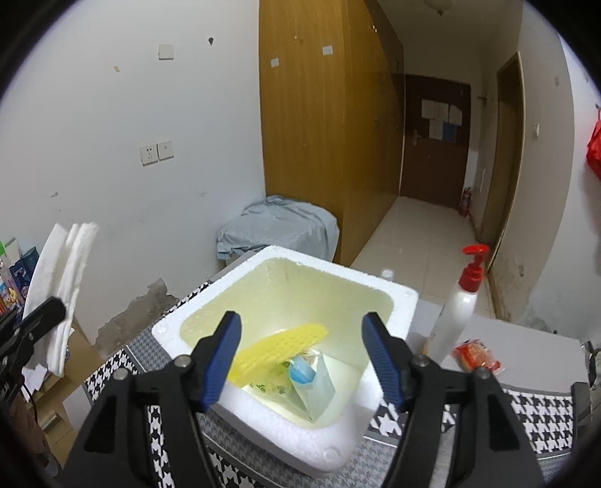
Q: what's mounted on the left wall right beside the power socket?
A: a white switch plate
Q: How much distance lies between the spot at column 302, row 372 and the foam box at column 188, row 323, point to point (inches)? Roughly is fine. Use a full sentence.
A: The segment joining the spot at column 302, row 372 and the foam box at column 188, row 323 has a length of 4 in.
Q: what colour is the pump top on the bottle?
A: red
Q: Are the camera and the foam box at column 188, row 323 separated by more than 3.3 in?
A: yes
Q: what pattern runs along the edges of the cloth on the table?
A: It has a black and white houndstooth pattern.
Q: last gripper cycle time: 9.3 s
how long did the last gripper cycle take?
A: 9.3 s
